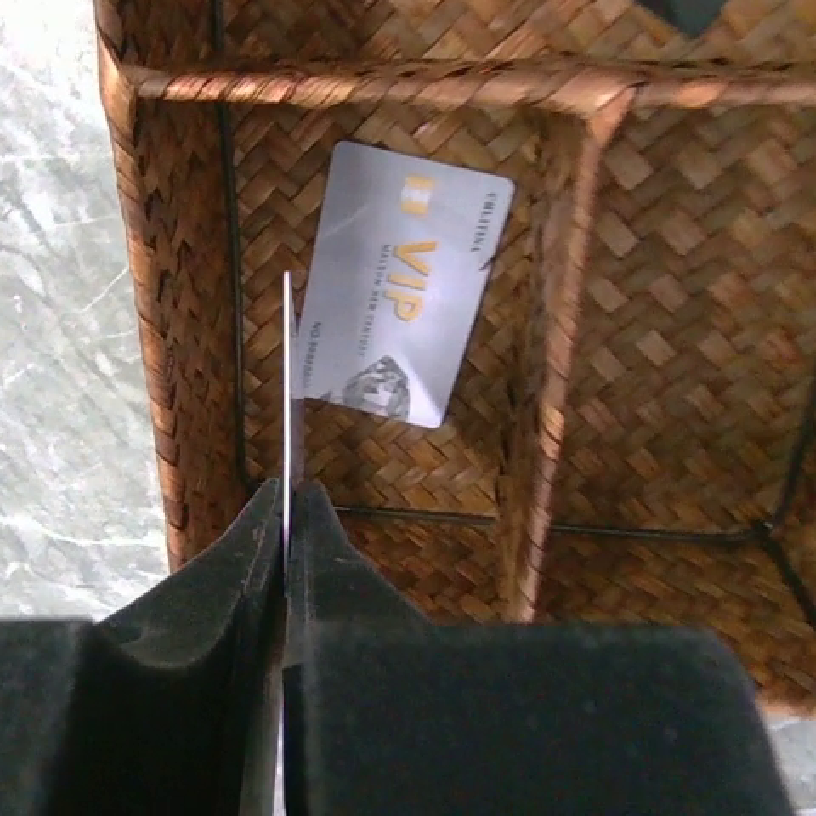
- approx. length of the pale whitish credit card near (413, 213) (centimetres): 8.3
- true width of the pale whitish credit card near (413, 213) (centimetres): 5.4
